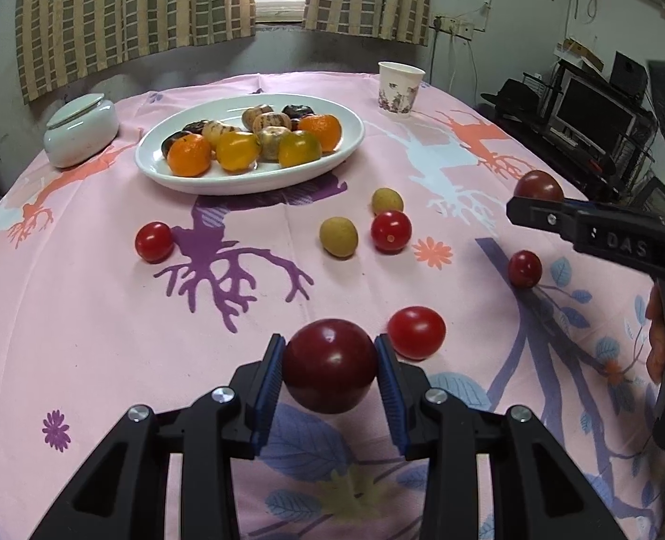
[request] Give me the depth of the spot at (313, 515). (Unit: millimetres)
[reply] ~97mm
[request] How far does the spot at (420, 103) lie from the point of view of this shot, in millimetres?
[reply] ~467mm
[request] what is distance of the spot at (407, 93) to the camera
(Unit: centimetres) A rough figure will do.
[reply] ~37cm
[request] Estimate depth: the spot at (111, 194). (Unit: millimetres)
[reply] ~233mm
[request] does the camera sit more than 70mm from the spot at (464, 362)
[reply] Yes
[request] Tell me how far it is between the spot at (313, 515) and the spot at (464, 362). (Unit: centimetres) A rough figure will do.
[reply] ~12cm
